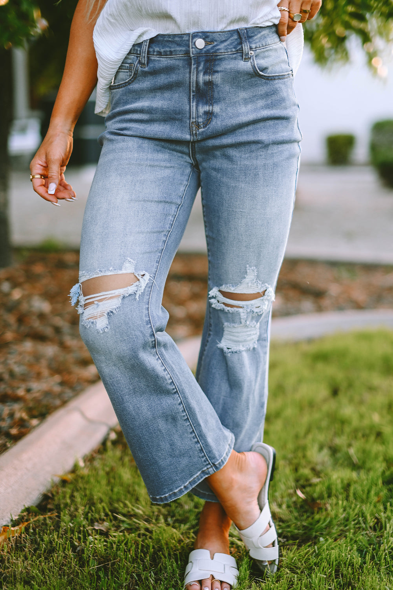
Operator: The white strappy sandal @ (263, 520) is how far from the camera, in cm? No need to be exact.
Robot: The camera is 139 cm from the white strappy sandal @ (263, 520).
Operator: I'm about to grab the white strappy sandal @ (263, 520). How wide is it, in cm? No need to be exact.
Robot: Around 7 cm across.
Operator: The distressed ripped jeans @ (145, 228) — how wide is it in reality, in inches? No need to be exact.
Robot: I'd say 15 in.
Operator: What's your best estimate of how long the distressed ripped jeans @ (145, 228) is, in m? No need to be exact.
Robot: Roughly 0.86 m at its longest.
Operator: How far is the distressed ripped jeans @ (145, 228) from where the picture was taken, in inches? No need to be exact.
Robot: Roughly 51 in.
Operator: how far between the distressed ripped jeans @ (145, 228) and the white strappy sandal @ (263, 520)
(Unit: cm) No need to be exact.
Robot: Looks like 61 cm.
